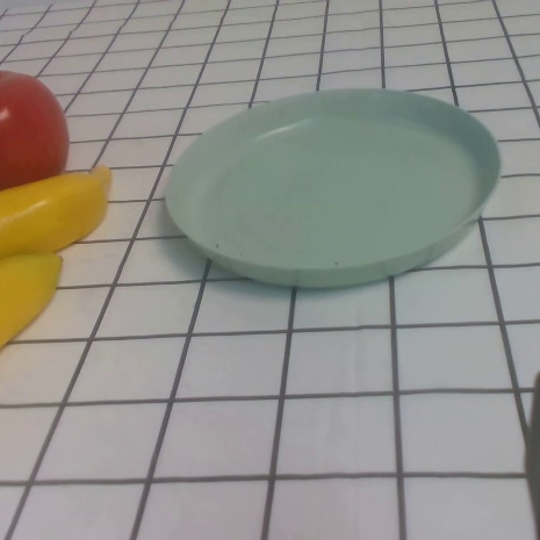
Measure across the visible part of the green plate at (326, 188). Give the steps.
True size: about 18.7 cm
Edges: (167, 188), (494, 188)
Size in pixels = 494 - 167 = 327 px
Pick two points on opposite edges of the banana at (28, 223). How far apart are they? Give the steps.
True size: about 3.9 cm
Edges: (19, 186), (36, 252)
Size in pixels = sqrt((36 - 19)^2 + (252 - 186)^2) = 68 px
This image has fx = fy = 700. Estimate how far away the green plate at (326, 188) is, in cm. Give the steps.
Depth = focal length * true size / size in pixels = 700 * 18.7 / 327 = 40.0 cm
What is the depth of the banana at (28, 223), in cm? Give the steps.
Depth = focal length * true size / size in pixels = 700 * 3.9 / 68 = 40.1 cm
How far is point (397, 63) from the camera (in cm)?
57.5
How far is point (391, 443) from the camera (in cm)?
28.1
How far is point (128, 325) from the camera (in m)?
0.351
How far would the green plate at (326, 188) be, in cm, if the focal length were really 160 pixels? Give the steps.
Depth = focal length * true size / size in pixels = 160 * 18.7 / 327 = 9.1 cm
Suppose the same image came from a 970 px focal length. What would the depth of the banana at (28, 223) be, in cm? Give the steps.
Depth = focal length * true size / size in pixels = 970 * 3.9 / 68 = 55.6 cm
